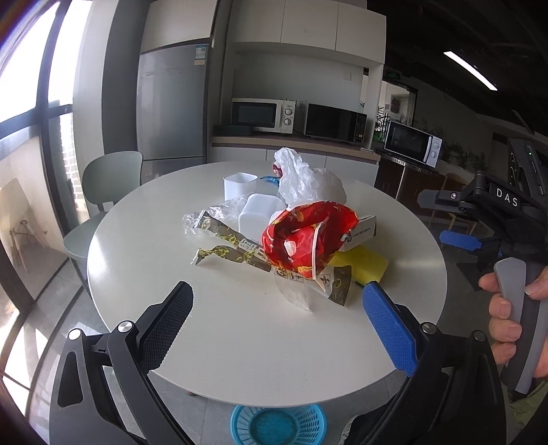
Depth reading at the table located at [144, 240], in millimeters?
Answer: The z-distance from the camera to the table located at [144, 240] is 300 millimeters.
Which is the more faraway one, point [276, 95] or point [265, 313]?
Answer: In terms of distance to the camera, between point [276, 95] and point [265, 313] the larger belongs to point [276, 95].
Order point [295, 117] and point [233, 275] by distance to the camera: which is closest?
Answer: Depth-wise, of point [295, 117] and point [233, 275], the nearer is point [233, 275].
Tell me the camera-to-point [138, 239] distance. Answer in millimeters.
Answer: Point [138, 239] has a depth from the camera of 300 millimeters.
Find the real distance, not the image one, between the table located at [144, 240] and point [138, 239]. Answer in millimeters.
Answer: In the real scene, the table located at [144, 240] and point [138, 239] are separated by 14 millimeters, point to point.
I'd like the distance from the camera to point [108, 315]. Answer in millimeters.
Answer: Point [108, 315] has a depth from the camera of 169 millimeters.
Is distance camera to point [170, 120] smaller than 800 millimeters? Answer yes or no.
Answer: no
